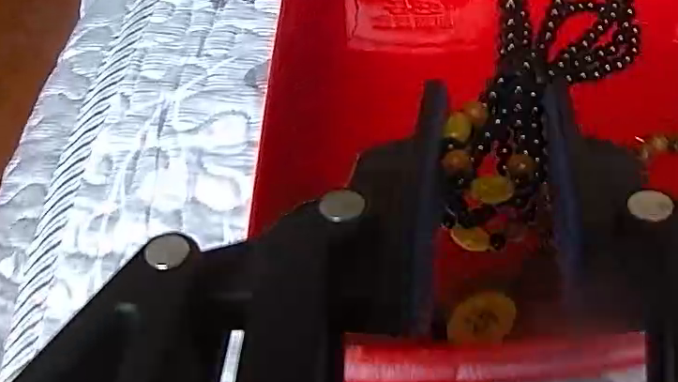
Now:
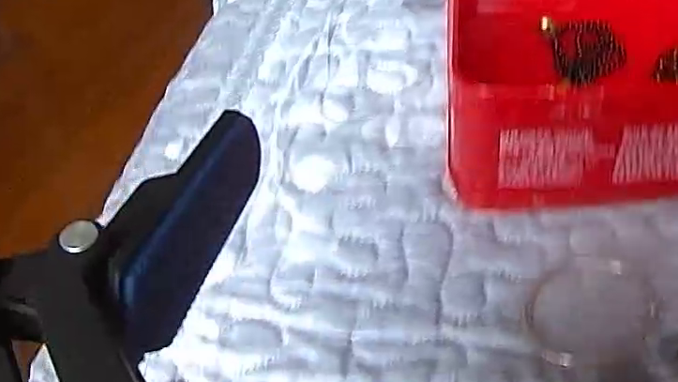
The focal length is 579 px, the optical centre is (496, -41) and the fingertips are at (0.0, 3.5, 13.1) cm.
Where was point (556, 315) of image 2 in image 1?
out of view
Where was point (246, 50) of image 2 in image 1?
[73, 136]
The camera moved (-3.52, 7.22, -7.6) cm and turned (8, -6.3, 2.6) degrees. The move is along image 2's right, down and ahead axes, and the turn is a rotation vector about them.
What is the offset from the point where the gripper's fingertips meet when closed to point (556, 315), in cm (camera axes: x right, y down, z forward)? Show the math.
Same point in image 1: out of view, so can't triangulate
Depth by eye ≈ 17.8 cm
Right of the camera ≈ 2.1 cm
Down from the camera ≈ 12.7 cm
From the fingertips = (right, down, depth) - fingertips = (2.1, 12.7, 17.8) - (0.0, 3.5, 13.1) = (2.1, 9.2, 4.7) cm
Between the fingers? no
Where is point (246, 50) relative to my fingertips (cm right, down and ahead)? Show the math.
Same point in image 1: (73, 136)
Lens distortion: too large to triangulate
Depth by eye ≈ 29.2 cm
Right of the camera ≈ -13.7 cm
Down from the camera ≈ 4.9 cm
From the fingertips = (right, down, depth) - fingertips = (-13.7, 4.9, 29.2) - (0.0, 3.5, 13.1) = (-13.7, 1.4, 16.1) cm
Between the fingers? no
